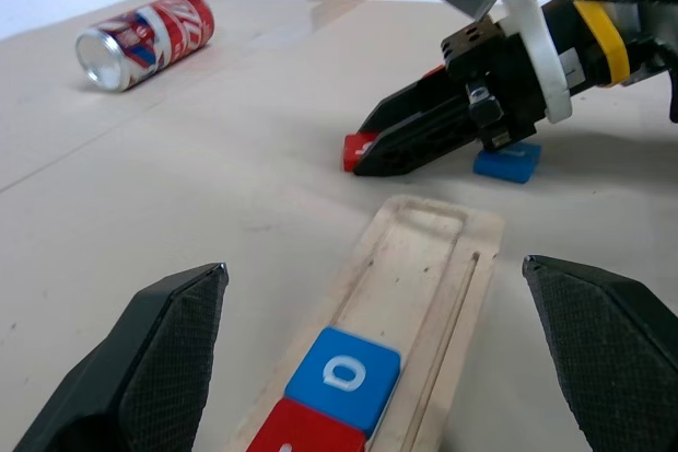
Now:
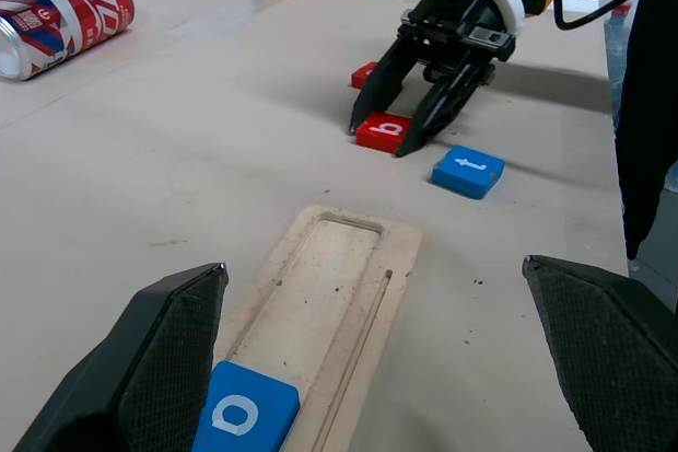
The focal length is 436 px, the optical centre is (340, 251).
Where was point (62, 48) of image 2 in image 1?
[155, 62]
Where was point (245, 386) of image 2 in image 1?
[350, 350]
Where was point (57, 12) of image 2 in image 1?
[151, 30]
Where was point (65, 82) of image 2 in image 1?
[157, 92]
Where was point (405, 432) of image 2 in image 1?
[504, 397]
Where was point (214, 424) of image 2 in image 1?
[326, 380]
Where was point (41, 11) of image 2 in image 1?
[139, 29]
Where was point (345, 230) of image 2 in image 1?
[429, 216]
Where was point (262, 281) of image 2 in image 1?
[355, 261]
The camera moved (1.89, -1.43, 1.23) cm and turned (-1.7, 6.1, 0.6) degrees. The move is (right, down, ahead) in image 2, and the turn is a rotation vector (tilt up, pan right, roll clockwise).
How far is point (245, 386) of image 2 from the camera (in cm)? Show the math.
In image 1: (350, 350)
Lens distortion: small
Corrected for the turn = (350, 350) rotated by (1.7, -6.1, -0.6) degrees = (305, 337)
Disparity in x = 305 - 245 = 60 px
Pixels from centre = 305 - 340 = -35 px
Depth = (focal length · move right - pixels from centre · move ahead) / disparity = (436 · 1.89 - (-35) · 1.23) / 60 = (824.04 - (-43.05)) / 60 = 867.09 / 60 = 14.5 cm
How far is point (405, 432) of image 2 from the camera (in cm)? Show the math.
In image 1: (504, 397)
Lens distortion: small
Corrected for the turn = (504, 397) rotated by (1.7, -6.1, -0.6) degrees = (453, 377)
Disparity in y = 377 - 432 = -55 px
Pixels from centre = 377 - 251 = 126 px
Depth = (focal length · move down - pixels from centre · move ahead) / disparity = (436 · (-1.43) - 126 · 1.23) / (-55) = (-623.48 - 154.98) / (-55) = -778.46 / (-55) = 14.2 cm
